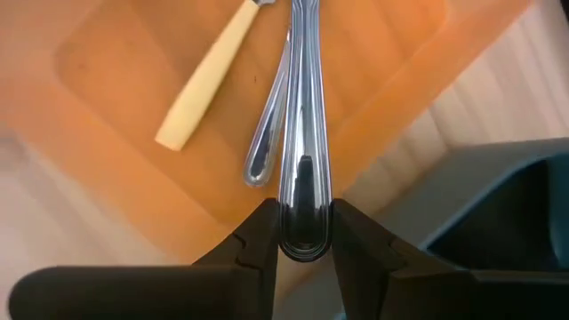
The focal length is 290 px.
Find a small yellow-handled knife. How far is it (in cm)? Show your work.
Position in the image: (188, 108)
Opposite edges: (201, 62), (224, 76)
Size in pixels = sqrt((224 - 201)**2 + (76 - 62)**2) = 27 px
Actual size ~ 1.7 cm
Depth = focal length * actual size / size in pixels = 290 * 1.7 / 27 = 18.3 cm
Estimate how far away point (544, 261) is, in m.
0.244
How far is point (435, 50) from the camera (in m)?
0.215
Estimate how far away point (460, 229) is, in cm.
23.2
